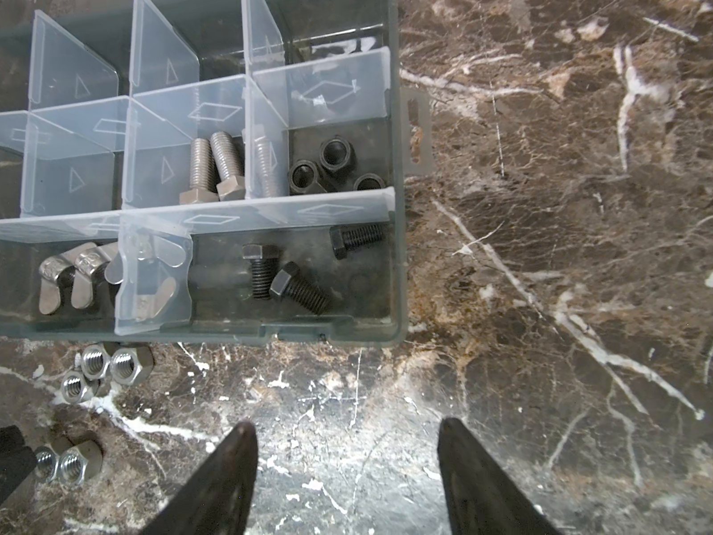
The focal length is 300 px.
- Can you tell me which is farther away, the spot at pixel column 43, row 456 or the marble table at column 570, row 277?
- The spot at pixel column 43, row 456, by depth.
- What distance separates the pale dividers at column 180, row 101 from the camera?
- Roughly 16.8 cm.
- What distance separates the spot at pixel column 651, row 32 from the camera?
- Somewhere near 17.7 cm.
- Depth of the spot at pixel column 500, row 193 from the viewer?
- Its depth is about 18.4 cm.
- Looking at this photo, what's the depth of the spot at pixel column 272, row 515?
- I'd say 19.2 cm.
